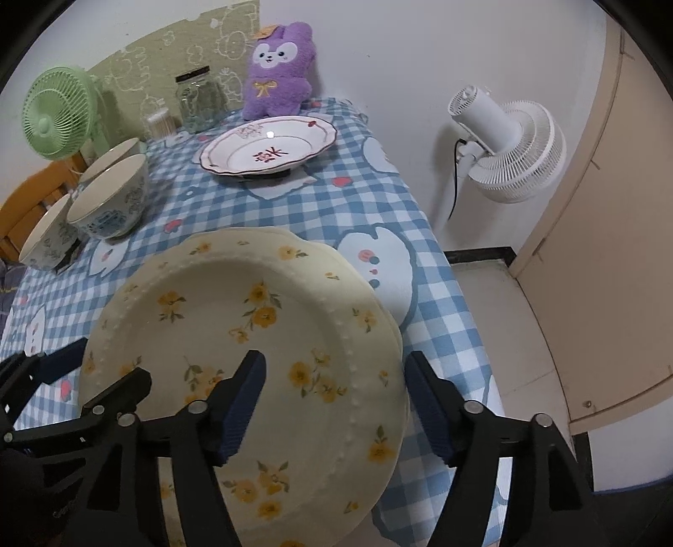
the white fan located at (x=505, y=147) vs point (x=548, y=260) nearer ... white fan located at (x=505, y=147)
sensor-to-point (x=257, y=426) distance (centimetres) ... 12.4
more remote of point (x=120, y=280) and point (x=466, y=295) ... point (x=466, y=295)
